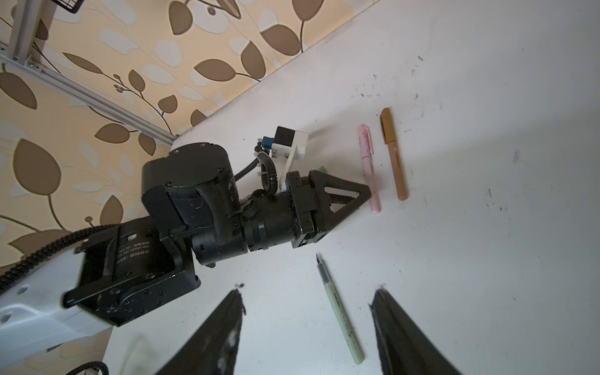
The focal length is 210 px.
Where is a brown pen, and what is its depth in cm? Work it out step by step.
Position in the image: (386, 115)
Edge pixels: (383, 109), (402, 200)
Span in pixels = sqrt((402 - 383)**2 + (200 - 109)**2) = 93 px
Actual span ~ 13.6 cm
Distance from the camera = focal length * actual span / span in pixels = 210 * 13.6 / 93 = 30.7 cm
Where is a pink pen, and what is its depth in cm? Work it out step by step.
Position in the image: (365, 142)
Edge pixels: (363, 124), (375, 213)
Span in pixels = sqrt((375 - 363)**2 + (213 - 124)**2) = 90 px
Actual span ~ 14.0 cm
Distance from the camera = focal length * actual span / span in pixels = 210 * 14.0 / 90 = 32.7 cm
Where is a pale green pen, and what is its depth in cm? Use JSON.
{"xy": [330, 288], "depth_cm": 27.6}
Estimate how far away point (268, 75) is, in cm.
62.8
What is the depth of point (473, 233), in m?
0.22
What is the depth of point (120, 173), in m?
0.75
